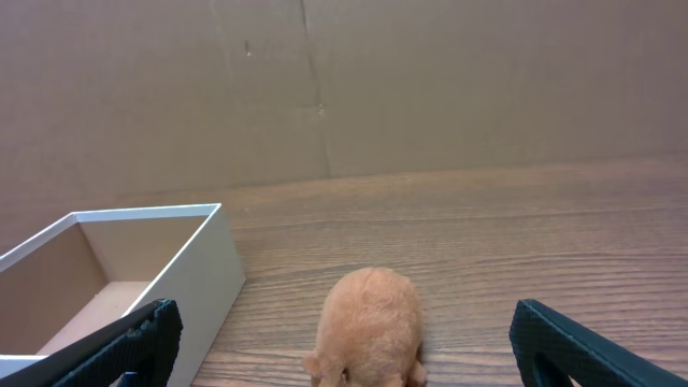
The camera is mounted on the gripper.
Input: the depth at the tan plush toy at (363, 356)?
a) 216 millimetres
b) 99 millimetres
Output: a
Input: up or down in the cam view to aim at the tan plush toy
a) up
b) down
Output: b
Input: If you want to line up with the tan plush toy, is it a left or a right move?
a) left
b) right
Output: b
